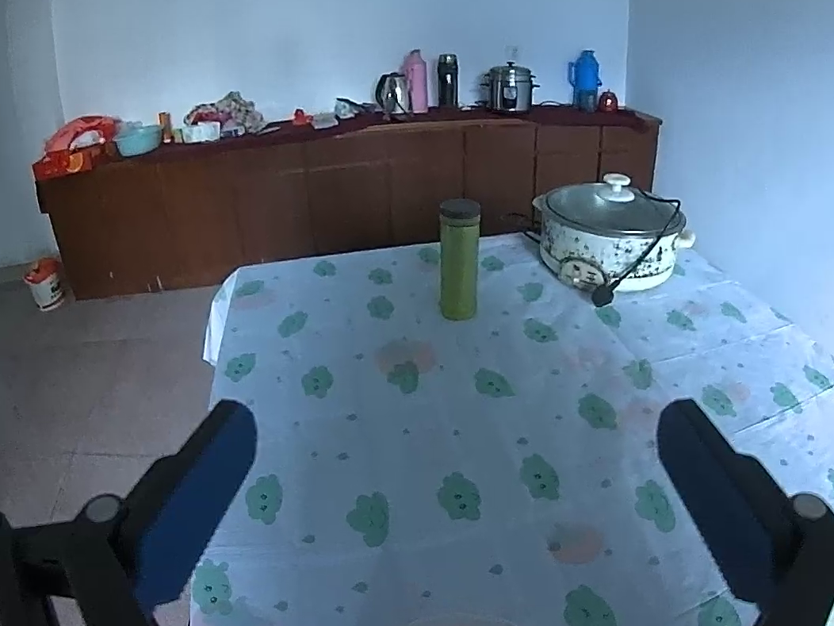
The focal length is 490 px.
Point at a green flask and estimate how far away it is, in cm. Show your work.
Position in the image: (457, 257)
Edges: (459, 199), (459, 320)
Apparent span = 320 - 199 = 121 px
Real span ≈ 19.7 cm
Distance = focal length × real span / apparent span = 490 × 19.7 / 121 = 79.8 cm
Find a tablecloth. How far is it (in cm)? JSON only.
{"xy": [468, 437], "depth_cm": 56.1}
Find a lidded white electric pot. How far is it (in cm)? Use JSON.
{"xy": [612, 235], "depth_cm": 79.8}
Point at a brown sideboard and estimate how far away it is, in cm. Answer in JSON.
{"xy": [342, 192], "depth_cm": 243.6}
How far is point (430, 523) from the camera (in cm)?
45.3
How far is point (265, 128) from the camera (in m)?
2.440
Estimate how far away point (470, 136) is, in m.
2.454
